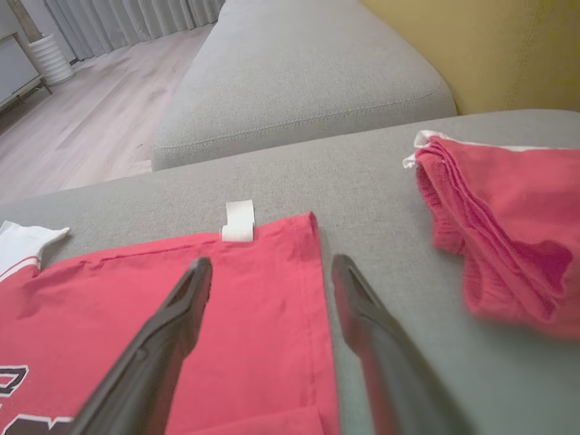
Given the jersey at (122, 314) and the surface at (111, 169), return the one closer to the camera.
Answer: The jersey at (122, 314)
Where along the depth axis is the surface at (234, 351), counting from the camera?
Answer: 18.2 centimeters
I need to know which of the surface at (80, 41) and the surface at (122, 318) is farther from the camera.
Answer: The surface at (80, 41)
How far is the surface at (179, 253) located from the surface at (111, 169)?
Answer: 121.3 centimeters
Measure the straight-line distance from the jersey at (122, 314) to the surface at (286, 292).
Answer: 12.7 centimeters
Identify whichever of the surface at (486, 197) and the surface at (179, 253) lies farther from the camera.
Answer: The surface at (179, 253)
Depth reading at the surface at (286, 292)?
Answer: 20.7 centimeters
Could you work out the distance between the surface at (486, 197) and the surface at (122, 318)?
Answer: 26.2 centimeters
